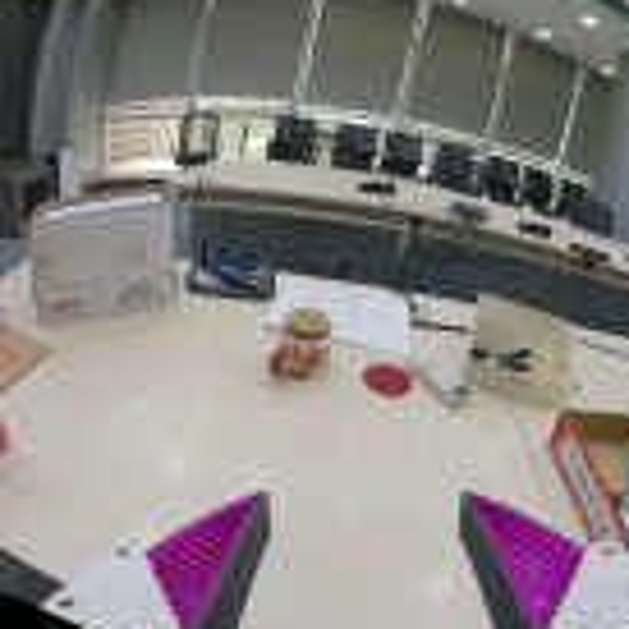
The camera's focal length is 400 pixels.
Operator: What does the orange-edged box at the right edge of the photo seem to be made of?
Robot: Cardboard
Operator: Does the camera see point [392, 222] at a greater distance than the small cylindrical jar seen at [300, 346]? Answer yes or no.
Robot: yes
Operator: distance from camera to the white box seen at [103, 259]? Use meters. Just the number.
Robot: 0.71
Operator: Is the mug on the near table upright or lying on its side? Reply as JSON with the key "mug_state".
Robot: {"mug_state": "upright"}
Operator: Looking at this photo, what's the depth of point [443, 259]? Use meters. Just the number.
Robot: 2.21
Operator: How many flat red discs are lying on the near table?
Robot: There is one flat red disc on the near table.
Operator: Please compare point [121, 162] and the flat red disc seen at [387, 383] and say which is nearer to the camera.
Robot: flat red disc seen at [387, 383]
